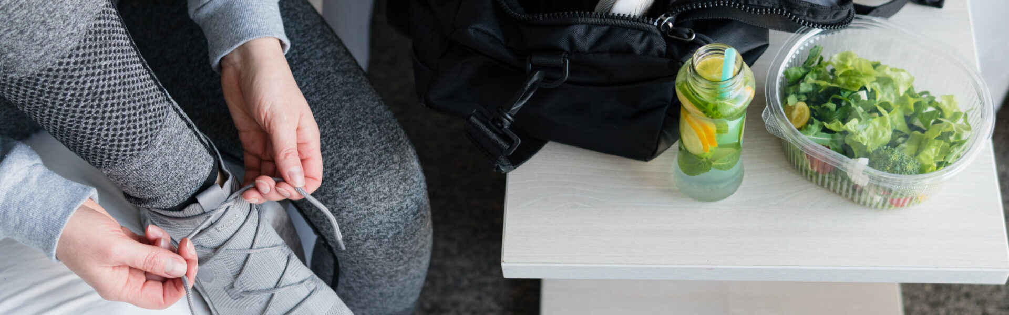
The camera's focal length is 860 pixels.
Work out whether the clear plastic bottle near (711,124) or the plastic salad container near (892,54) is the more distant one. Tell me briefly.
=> I think the plastic salad container.
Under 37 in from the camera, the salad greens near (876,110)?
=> yep
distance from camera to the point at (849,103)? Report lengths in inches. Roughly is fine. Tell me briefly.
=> That's 28 in.
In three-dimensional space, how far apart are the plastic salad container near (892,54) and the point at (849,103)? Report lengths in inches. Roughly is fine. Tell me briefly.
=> Looks like 4 in.
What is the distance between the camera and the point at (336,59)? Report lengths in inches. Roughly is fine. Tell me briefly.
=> Roughly 34 in.
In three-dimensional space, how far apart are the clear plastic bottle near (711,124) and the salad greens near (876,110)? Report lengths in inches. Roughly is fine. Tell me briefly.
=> roughly 6 in
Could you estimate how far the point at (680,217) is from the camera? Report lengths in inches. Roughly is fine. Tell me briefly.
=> Close to 30 in.
